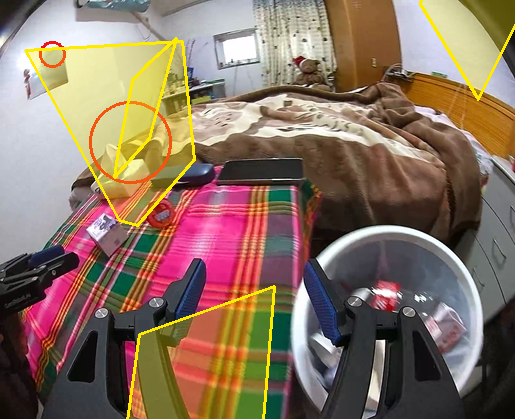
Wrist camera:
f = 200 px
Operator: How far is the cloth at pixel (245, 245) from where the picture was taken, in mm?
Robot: Approximately 239 mm.
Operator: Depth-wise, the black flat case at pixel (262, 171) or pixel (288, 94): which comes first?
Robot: Pretty sure it's the black flat case at pixel (262, 171).
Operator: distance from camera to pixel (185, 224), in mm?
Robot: Pixel (185, 224) sits about 285 mm away.
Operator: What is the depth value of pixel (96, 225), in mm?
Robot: Somewhere near 261 mm.
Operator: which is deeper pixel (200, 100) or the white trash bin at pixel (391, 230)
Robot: I think pixel (200, 100).
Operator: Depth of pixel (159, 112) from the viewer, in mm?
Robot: Looks like 2038 mm.
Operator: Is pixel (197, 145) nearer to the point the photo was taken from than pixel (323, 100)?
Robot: yes
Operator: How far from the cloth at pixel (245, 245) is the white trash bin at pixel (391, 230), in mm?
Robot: Estimated: 191 mm.
